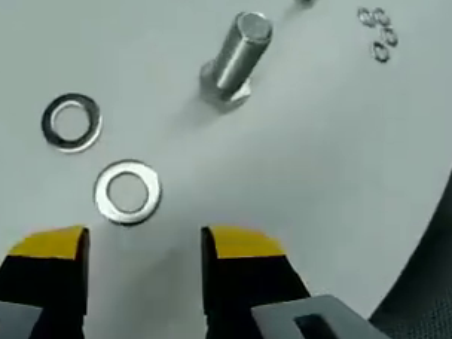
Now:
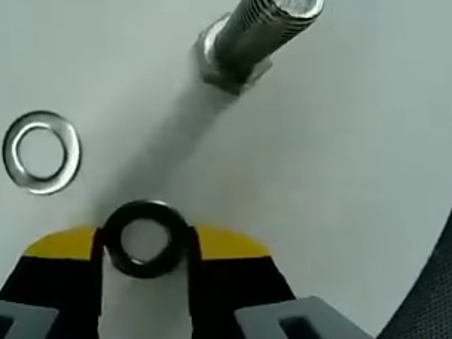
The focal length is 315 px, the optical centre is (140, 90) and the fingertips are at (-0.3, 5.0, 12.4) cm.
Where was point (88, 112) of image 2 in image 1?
[111, 102]
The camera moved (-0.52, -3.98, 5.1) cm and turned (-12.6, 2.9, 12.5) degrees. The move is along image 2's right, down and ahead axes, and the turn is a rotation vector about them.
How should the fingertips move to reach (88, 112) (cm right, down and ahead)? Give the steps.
In image 1: (111, 102)
Lens distortion: small
With the camera's turn undone = (111, 102) rotated by (12.6, -2.9, -12.5) degrees = (90, 40)
Shift in y = 40 - 112 = -72 px
Pixels from centre = 40 - 90 = -50 px
Depth = (focal length * move down - pixels from centre * move ahead) / shift = (315 * (-3.98) - (-50) * 5.1) / (-72) = (-1253.7 - (-255)) / (-72) = -998.7 / (-72) = 13.9 cm
Right of the camera = (x - centre x) * depth / focal length = (88 - 140) * 13.9 / 315 = -2.3 cm
Down from the camera = (y - centre y) * depth / focal length = (112 - 90) * 13.9 / 315 = 1.0 cm
From the fingertips = (right, down, depth) - fingertips = (-2.3, 1.0, 13.9) - (-0.3, 5.0, 12.4) = (-2.0, -4.0, 1.5) cm
Between the fingers? no
